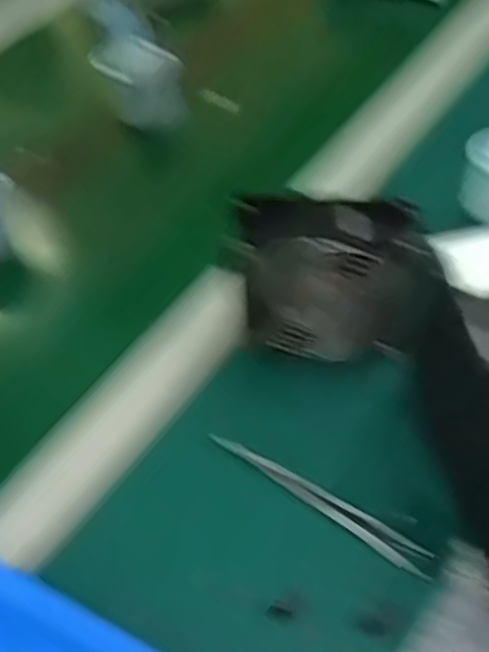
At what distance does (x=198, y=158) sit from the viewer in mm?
742

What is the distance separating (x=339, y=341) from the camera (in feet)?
1.707

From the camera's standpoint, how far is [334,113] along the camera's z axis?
1114mm

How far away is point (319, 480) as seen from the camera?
1.582 feet

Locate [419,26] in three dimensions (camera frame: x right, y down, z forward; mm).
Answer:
(216, -370, 931)

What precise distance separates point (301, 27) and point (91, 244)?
0.448m

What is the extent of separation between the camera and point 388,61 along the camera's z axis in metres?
1.006

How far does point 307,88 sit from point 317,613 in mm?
820

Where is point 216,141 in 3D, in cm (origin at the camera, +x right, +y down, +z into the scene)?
(-2.7, -18.0, 74.5)

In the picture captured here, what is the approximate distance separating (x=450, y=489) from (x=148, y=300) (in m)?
0.400

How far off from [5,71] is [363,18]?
0.474m

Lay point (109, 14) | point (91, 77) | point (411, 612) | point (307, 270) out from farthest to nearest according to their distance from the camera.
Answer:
point (109, 14), point (91, 77), point (307, 270), point (411, 612)

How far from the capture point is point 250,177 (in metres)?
0.756

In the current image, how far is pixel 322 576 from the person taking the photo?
448mm

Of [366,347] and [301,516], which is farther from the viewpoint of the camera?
[366,347]

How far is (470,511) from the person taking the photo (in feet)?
1.559

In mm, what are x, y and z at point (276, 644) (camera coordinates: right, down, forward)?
(18, 181, 432)

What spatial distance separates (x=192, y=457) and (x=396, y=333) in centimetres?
15.5

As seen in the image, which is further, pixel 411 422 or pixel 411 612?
pixel 411 422

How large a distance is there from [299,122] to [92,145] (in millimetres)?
482

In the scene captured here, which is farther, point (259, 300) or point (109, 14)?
point (109, 14)

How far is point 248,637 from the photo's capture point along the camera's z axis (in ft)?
1.430

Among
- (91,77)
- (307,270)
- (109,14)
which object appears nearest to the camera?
(307,270)
